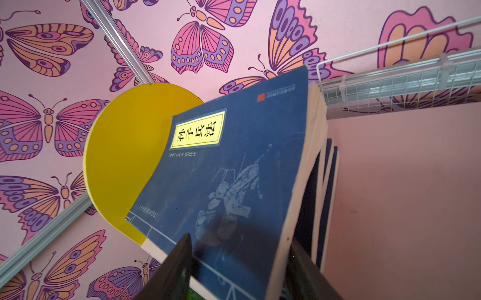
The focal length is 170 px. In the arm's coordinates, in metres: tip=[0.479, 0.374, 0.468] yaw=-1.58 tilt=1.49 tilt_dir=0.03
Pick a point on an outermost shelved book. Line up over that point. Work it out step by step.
Outermost shelved book: pixel (234, 168)
Spot straight below the gripper: (265, 281)
Gap right in the picture ≈ 0.008 m (measured in the arm's xy plane; from this camera angle, the point appears left of the landing spot)
Gap up in the picture ≈ 0.040 m
Picture right, in the arm's axes = (cos(yaw), sin(yaw)) = (cos(-1.58), sin(-1.58)) = (-0.009, -1.000)
Picture up, in the arm's axes = (-sin(yaw), cos(yaw)) = (1.000, -0.009)
Move = gap right × picture right + gap up × picture up = 0.008 × (-0.009, -1.000) + 0.040 × (1.000, -0.009) = (0.040, -0.008) m
Goal = tip + move = (0.479, 0.374) + (0.040, -0.008) = (0.519, 0.366) m
Length of the move = √(0.040² + (-0.008)²) = 0.041 m
Already lined up (within 0.02 m)? 0.041 ≥ 0.02, so no
